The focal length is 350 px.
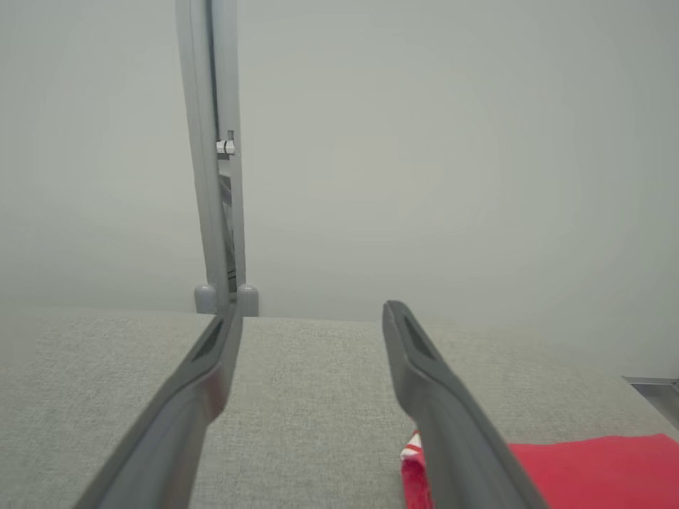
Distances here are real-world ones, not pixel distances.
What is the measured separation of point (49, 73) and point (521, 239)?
2.443ft

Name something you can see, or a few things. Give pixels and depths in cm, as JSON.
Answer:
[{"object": "folded red garment", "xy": [598, 473], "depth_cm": 17.5}]

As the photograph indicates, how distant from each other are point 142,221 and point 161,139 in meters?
0.142

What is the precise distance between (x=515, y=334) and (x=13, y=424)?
1.330 ft

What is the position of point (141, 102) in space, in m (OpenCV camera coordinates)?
(-0.280, -0.216, 0.484)

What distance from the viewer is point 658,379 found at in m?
0.735

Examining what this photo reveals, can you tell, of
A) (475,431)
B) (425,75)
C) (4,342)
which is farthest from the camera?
(425,75)

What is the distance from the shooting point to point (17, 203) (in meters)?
0.532

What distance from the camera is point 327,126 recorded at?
51.0cm

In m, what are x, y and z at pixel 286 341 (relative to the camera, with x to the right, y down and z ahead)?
(-0.045, 0.074, 0.289)

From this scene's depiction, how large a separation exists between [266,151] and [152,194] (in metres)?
0.198

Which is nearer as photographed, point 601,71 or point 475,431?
point 475,431

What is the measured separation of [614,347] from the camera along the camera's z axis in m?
0.699

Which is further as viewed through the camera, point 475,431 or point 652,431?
point 652,431

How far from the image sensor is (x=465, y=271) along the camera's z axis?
2.033ft

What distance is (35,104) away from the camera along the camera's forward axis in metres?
0.474

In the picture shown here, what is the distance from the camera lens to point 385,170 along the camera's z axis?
1.768 ft

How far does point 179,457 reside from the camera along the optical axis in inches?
2.29
